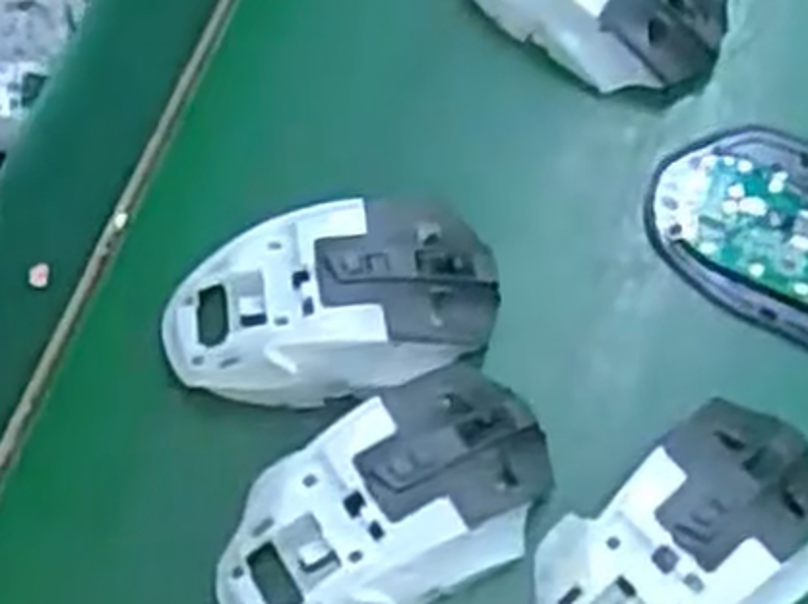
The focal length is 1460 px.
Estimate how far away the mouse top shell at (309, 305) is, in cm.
51.3
